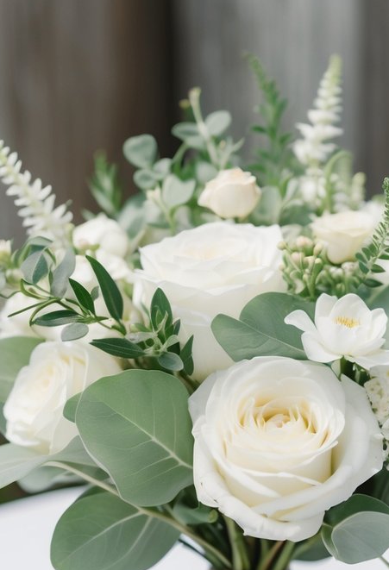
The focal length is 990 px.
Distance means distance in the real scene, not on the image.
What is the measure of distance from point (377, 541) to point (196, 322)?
0.19 metres

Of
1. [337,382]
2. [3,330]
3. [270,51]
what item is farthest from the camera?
[270,51]

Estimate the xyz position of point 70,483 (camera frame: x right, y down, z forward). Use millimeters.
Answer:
(-211, 338, 1690)

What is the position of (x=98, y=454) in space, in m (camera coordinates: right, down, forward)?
(-0.06, 0.11, 0.64)

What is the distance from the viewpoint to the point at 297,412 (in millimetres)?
638

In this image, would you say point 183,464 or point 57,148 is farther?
point 57,148

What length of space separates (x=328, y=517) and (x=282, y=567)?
102 mm

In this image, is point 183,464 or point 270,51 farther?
point 270,51

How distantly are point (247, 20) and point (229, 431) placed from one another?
110 centimetres

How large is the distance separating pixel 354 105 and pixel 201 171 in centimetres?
80

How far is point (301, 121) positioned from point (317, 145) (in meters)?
0.80

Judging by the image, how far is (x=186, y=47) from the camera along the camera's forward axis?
1.70 meters

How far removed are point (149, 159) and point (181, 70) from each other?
94cm

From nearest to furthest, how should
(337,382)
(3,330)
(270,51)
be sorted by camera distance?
1. (337,382)
2. (3,330)
3. (270,51)

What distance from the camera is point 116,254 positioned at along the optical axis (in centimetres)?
78

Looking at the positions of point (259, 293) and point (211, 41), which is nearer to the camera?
point (259, 293)

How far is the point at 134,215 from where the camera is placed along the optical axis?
2.69 feet

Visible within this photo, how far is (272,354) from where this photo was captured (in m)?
0.66

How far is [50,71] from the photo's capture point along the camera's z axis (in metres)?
1.68

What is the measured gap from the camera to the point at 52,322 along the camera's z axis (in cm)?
65

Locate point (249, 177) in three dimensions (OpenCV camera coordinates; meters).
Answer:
(0.04, -0.08, 0.75)

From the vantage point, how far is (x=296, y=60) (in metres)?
1.57

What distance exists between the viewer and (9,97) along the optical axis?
1667 millimetres
